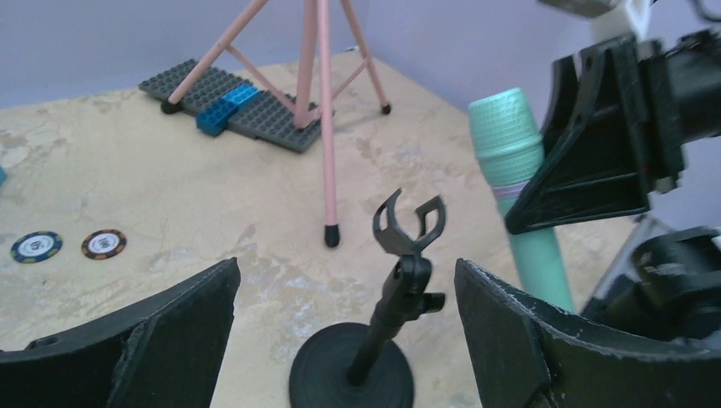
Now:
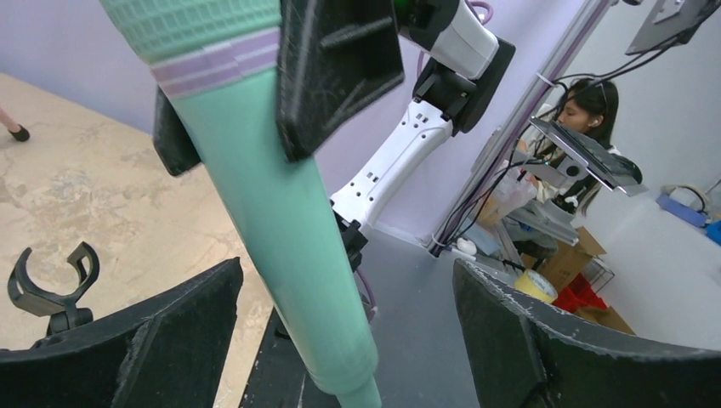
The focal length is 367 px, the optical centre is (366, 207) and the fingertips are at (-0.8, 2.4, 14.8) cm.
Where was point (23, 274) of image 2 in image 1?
[391, 212]
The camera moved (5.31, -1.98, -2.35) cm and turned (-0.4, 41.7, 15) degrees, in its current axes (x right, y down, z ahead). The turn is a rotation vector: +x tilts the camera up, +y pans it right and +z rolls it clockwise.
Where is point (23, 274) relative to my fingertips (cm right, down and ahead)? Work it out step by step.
In image 1: (391, 212)
Lens distortion: too large to triangulate
Depth by eye ≈ 20.2 cm
Right of the camera ≈ -19.2 cm
Down from the camera ≈ 3.8 cm
Offset = (right, down, depth) − fingertips = (-19.2, 3.8, 20.2) − (-0.8, 2.4, 14.8) = (-18.4, 1.4, 5.4) cm
Between the fingers? no
